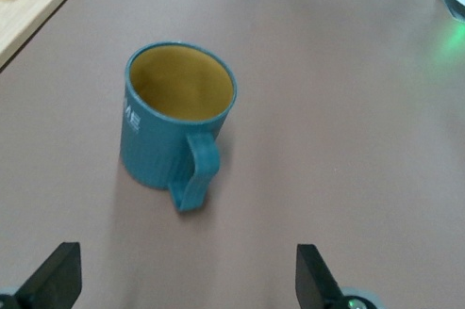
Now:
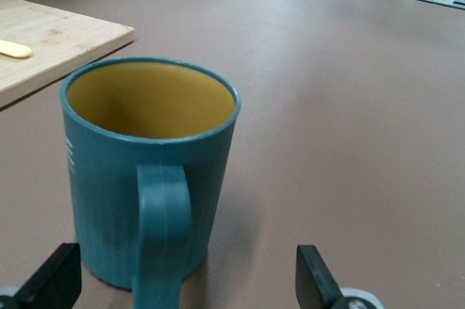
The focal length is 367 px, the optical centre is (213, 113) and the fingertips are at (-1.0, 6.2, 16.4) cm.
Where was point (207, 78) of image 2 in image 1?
[213, 61]
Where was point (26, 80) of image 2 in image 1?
[30, 24]
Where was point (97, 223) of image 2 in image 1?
[152, 157]
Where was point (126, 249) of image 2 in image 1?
[169, 169]
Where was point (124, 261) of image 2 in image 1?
[166, 175]
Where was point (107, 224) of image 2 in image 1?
[160, 159]
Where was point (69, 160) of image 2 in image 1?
[131, 124]
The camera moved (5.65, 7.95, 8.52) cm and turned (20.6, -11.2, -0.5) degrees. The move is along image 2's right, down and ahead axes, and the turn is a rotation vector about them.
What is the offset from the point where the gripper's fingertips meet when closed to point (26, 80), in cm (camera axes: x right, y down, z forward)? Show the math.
Same point in image 1: (30, 24)
Lens distortion: small
Corrected for the turn = (30, 24) rotated by (-20.6, 11.2, 0.5) degrees = (116, 159)
Shift in x = 116 - 26 = 90 px
Pixels from centre = 116 - 213 = -97 px
Depth = (focal length × move right - pixels from centre × move ahead) / shift = (367 × 5.65 - (-97) × 8.52) / 90 = (2073.55 - (-826.44)) / 90 = 2899.99 / 90 = 32.2 cm
Right of the camera = (x - centre x) × depth / focal length = (26 - 213) × 32.2 / 367 = -16.4 cm
Down from the camera = (y - centre y) × depth / focal length = (80 - 113) × 32.2 / 367 = -2.9 cm
From the fingertips = (right, down, depth) - fingertips = (-16.4, -2.9, 32.2) - (-1.0, 6.2, 16.4) = (-15.4, -9.1, 15.8) cm
Is that point where the fingertips would close? no
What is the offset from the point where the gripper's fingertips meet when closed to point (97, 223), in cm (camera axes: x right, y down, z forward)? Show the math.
Same point in image 1: (152, 157)
Lens distortion: small
Corrected for the turn = (152, 157) rotated by (-20.6, 11.2, 0.5) degrees = (221, 302)
Shift in x = 221 - 97 = 124 px
Pixels from centre = 221 - 213 = 8 px
Depth = (focal length × move right - pixels from centre × move ahead) / shift = (367 × 5.65 - 8 × 8.52) / 124 = (2073.55 - 68.16) / 124 = 2005.39 / 124 = 16.2 cm
Right of the camera = (x - centre x) × depth / focal length = (97 - 213) × 16.2 / 367 = -5.1 cm
Down from the camera = (y - centre y) × depth / focal length = (223 - 113) × 16.2 / 367 = 4.9 cm
From the fingertips = (right, down, depth) - fingertips = (-5.1, 4.9, 16.2) - (-1.0, 6.2, 16.4) = (-4.1, -1.3, -0.2) cm
Is that point where the fingertips would close? maybe
